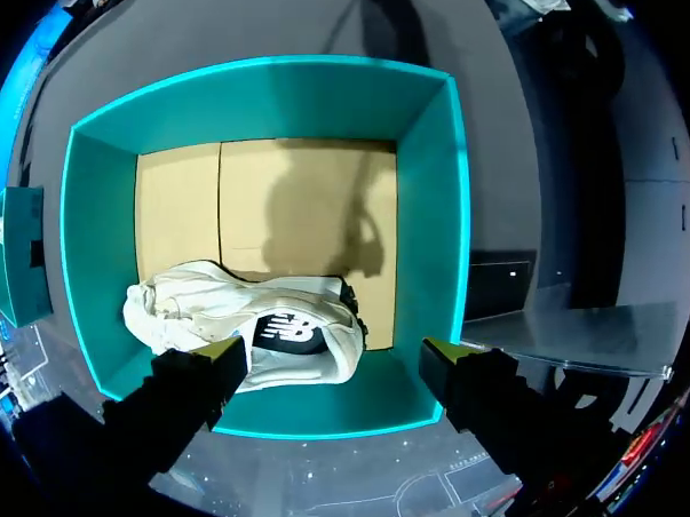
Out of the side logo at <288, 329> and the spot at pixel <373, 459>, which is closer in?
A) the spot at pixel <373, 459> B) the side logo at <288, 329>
B
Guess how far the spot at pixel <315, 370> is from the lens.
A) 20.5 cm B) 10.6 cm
A
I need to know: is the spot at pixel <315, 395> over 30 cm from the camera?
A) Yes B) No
B
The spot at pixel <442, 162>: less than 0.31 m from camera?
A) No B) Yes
B
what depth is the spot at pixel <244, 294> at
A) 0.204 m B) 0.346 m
A
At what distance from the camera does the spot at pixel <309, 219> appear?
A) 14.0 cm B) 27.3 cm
B
